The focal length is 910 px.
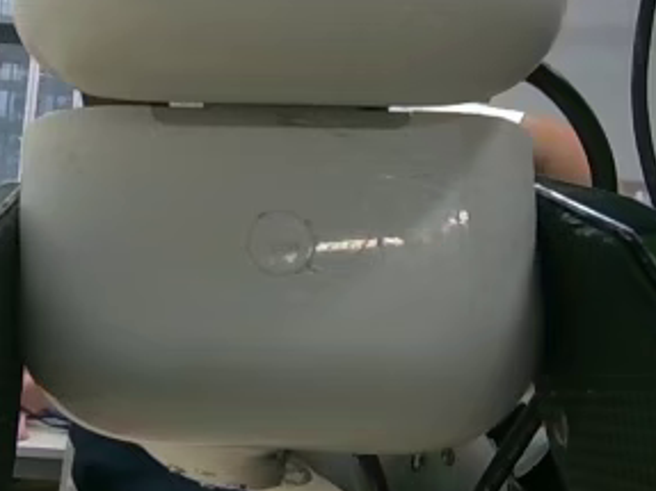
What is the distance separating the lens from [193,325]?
0.280 ft

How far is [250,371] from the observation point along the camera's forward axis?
86mm

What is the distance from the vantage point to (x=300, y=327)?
86mm

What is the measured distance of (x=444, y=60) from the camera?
0.279ft

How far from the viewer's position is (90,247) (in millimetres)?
86

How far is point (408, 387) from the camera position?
8.7cm

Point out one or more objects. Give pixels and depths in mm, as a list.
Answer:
- white case [282,277]: 87 mm

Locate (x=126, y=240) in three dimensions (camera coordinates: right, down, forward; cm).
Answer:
(-1.9, 0.0, 8.6)

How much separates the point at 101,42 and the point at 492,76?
3.7cm

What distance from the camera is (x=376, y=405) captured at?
8.8cm

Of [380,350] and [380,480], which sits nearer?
[380,350]

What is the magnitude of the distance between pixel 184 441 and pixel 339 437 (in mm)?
15

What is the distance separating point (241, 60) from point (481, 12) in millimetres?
22

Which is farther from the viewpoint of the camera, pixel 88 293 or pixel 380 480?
pixel 380 480

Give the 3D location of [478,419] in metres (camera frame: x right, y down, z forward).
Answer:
(0.014, 0.016, 0.091)

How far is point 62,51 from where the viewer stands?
0.273 ft
